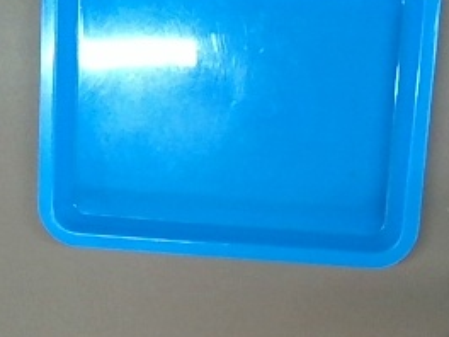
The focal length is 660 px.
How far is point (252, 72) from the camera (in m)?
0.581
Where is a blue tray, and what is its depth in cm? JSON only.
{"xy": [237, 97], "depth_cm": 58.4}
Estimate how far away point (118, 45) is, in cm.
58.2
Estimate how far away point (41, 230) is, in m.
0.608
